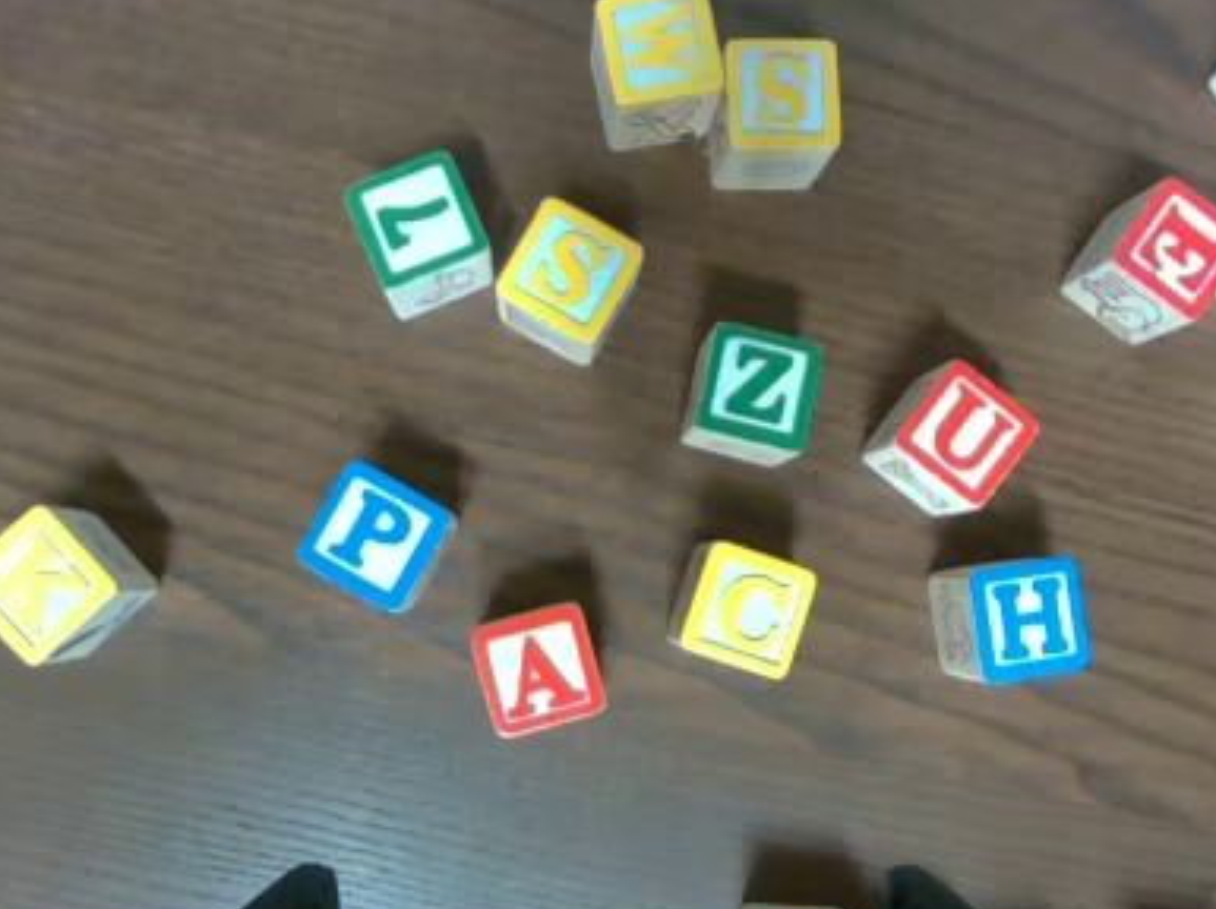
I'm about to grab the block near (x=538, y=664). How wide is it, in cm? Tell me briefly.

The block near (x=538, y=664): about 3.1 centimetres.

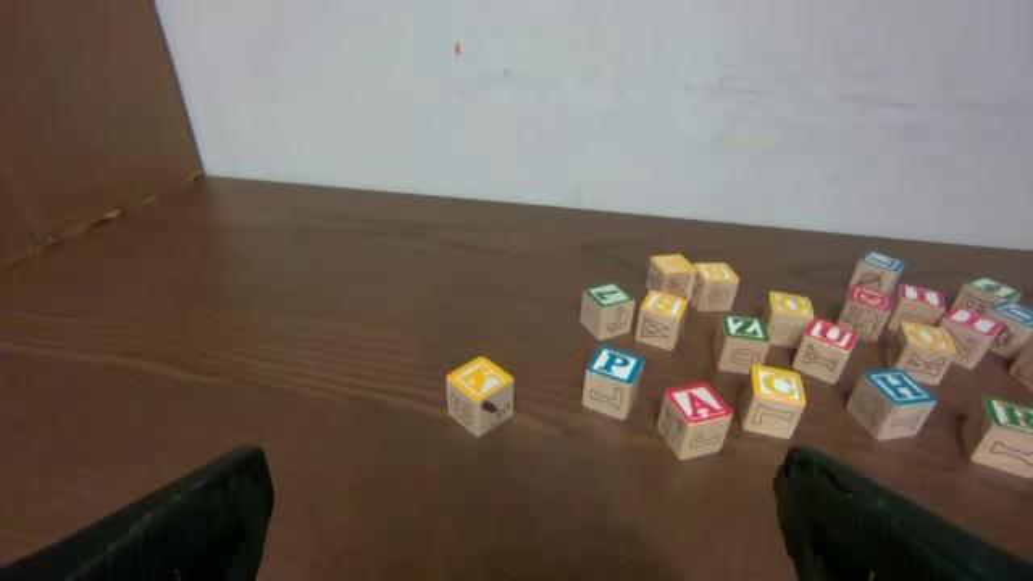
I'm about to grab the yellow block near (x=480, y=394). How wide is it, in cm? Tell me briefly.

The yellow block near (x=480, y=394): about 4.7 centimetres.

